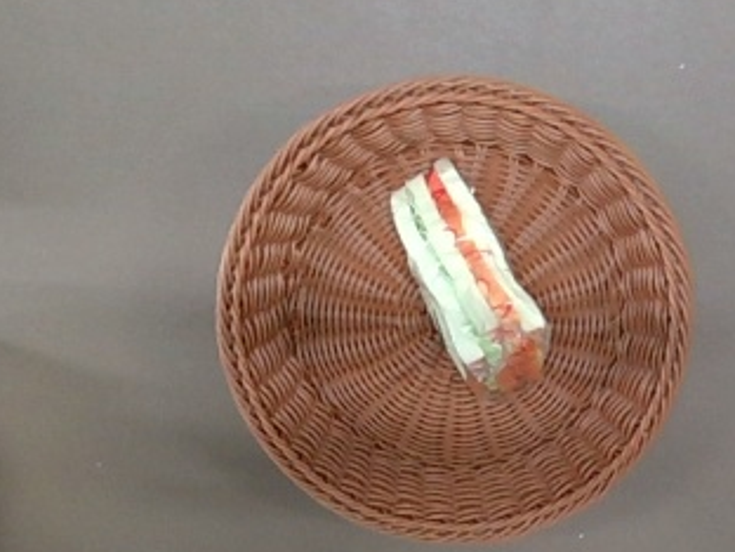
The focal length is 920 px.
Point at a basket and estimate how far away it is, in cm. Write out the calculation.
Pixel: (352, 395)
Edges: (217, 310), (691, 310)
Span in pixels = 691 - 217 = 474 px
Real span ≈ 29.1 cm
Depth = focal length · real span / span in pixels = 920 · 29.1 / 474 = 56.5 cm
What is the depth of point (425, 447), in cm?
62.9
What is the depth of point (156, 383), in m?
0.64
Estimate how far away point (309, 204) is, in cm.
57.6
